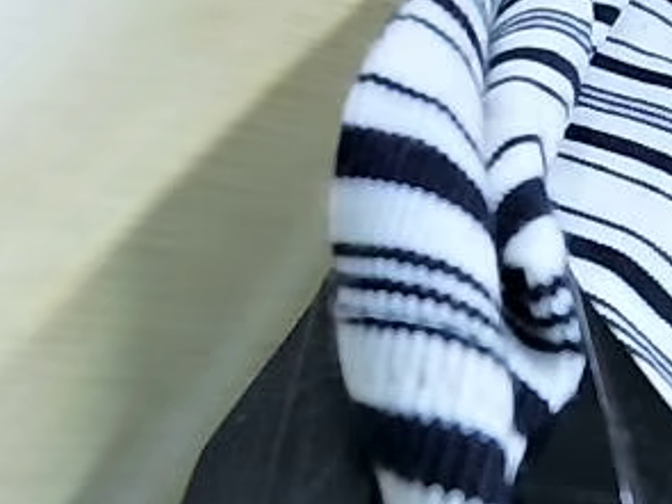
The distance from the camera to pixel (317, 395) is 6.5 cm.
The distance from the camera to pixel (411, 142) is 6.0 cm.
The distance from the camera to pixel (383, 416) is 5.9 cm.
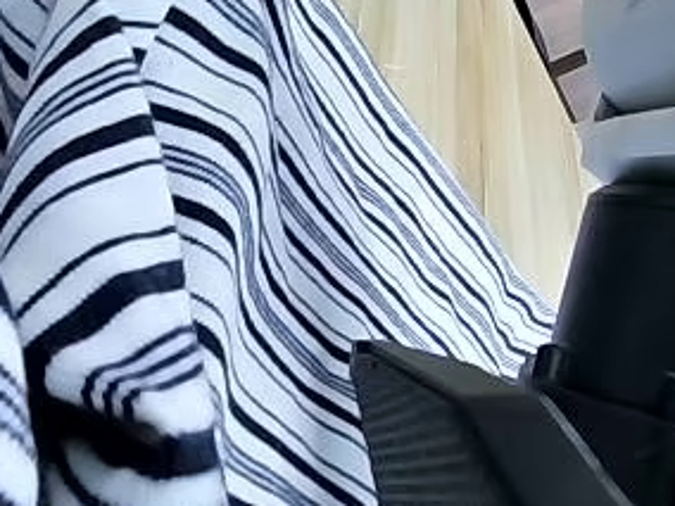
The distance from the camera to pixel (146, 412) is 6.4 cm.
The distance from the camera to pixel (300, 276) is 18.2 cm.
The distance from the camera to pixel (74, 302) is 7.1 cm.
